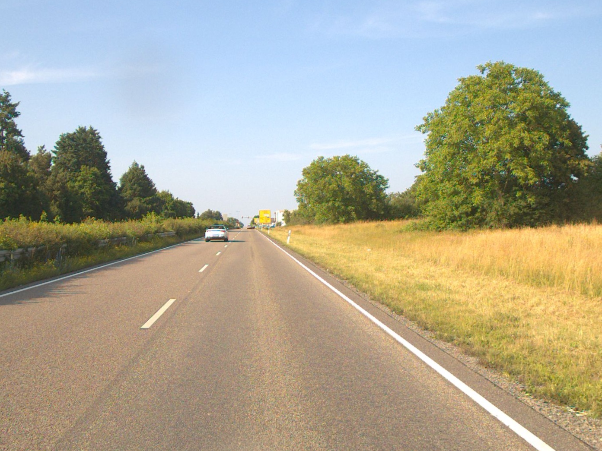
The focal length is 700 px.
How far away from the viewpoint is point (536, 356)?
28.3 feet

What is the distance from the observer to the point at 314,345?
8.98 metres

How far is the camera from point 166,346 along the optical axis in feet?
28.4

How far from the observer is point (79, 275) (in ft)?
66.2

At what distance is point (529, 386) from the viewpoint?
7.06 meters

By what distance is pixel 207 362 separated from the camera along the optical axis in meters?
7.71

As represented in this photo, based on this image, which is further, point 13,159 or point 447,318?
point 13,159

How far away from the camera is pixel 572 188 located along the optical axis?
170 feet

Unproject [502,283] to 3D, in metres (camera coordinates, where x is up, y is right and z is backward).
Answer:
(-1.45, 5.24, -18.46)

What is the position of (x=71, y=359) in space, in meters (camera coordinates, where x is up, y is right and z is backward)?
(-1.45, -2.58, -7.76)

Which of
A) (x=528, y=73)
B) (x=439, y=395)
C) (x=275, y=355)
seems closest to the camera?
(x=439, y=395)

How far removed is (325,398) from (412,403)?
2.48 feet

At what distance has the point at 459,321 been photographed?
38.4 ft

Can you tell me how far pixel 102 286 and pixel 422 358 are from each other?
34.8 ft

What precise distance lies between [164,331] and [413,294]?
7219 millimetres

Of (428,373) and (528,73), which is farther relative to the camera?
(528,73)

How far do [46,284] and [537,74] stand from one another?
40.5 meters

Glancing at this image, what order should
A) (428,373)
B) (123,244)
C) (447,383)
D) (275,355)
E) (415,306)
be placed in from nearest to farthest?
(447,383) < (428,373) < (275,355) < (415,306) < (123,244)

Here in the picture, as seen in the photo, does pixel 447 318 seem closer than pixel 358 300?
Yes

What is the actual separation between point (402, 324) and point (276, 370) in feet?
13.2

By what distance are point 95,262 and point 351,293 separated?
12910mm

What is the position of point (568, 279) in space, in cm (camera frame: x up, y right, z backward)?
(-111, 581, -1549)

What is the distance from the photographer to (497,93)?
46.9 meters
